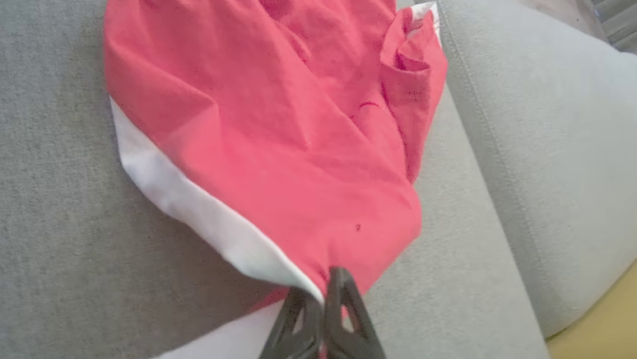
what is distance of the garment @ x=276, y=109 to the camera -> Approximately 8.2 inches.
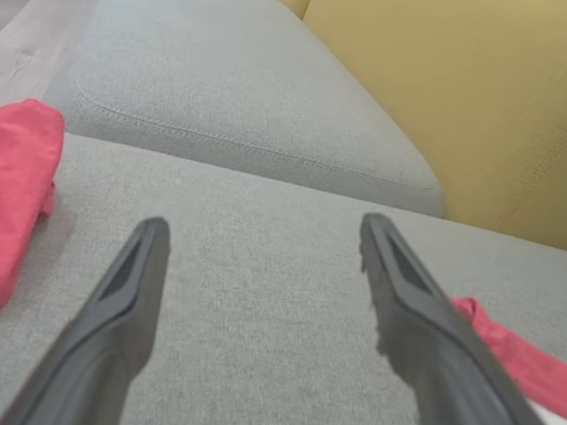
what is distance of the yellow backrest @ x=498, y=69 to the camera -> Approximately 28.8 inches.
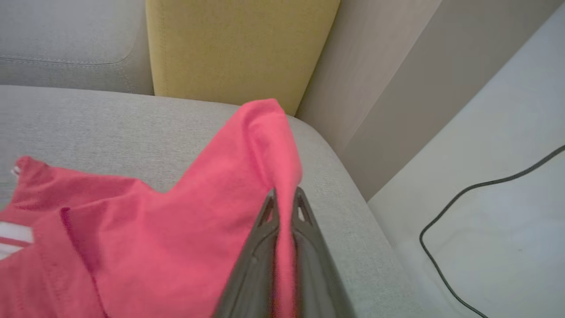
what is distance of point x=73, y=107 to the camera -> Approximately 9.4 inches.
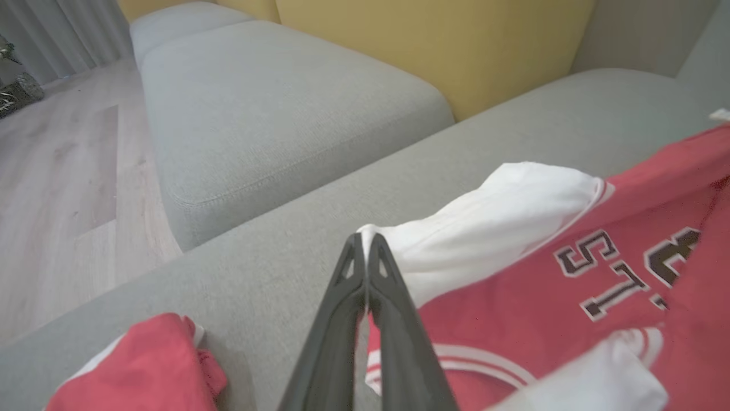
what is distance of point x=405, y=41 to the camera -> Approximately 25.4 inches.
